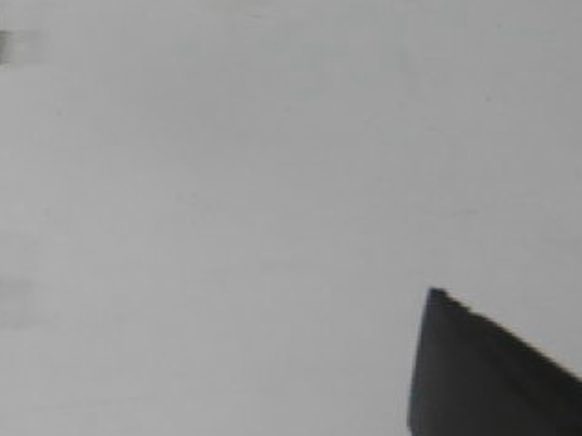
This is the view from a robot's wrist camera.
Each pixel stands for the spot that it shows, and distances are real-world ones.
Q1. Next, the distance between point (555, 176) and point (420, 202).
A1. 6.4 cm.

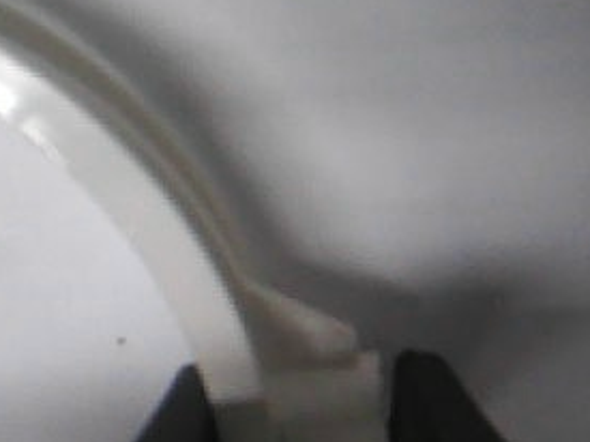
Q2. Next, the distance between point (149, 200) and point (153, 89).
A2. 2.7 cm.

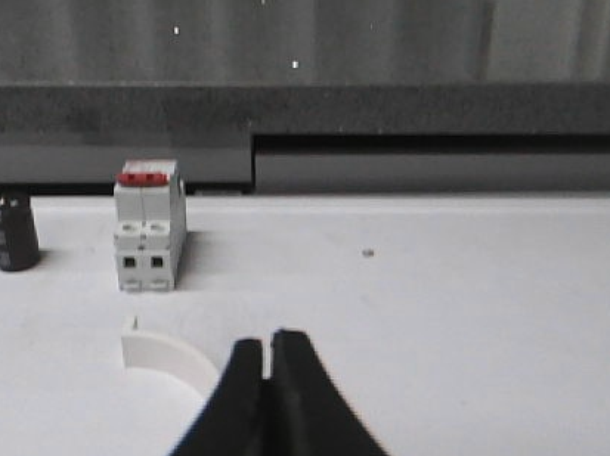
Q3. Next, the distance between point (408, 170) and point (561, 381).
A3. 23.5 cm.

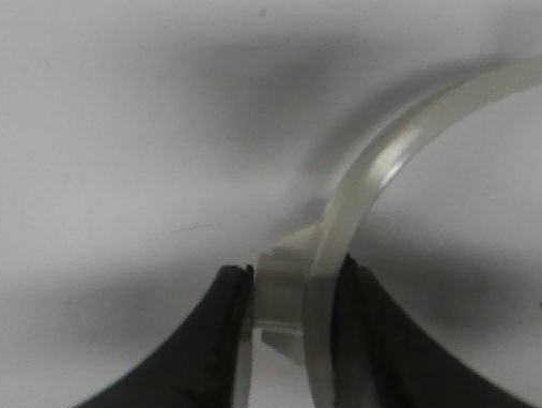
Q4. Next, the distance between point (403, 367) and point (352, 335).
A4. 2.2 cm.

